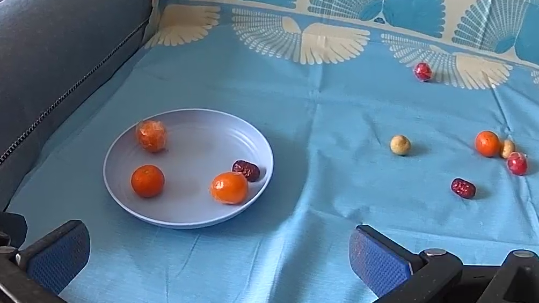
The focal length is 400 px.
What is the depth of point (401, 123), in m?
0.539
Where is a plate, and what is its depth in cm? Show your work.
Location: (203, 139)
Opposite edges: (103, 168), (272, 168)
Span in the image = 272 − 103 = 169 px
True span ≈ 19.8 cm
Depth = focal length × true span / span in the image = 400 × 19.8 / 169 = 46.9 cm
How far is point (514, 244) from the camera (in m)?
0.356
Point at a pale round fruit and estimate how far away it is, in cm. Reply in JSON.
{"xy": [400, 143], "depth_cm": 48.2}
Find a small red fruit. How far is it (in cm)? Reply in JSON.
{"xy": [463, 187], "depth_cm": 41.7}
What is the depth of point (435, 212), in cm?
41.2
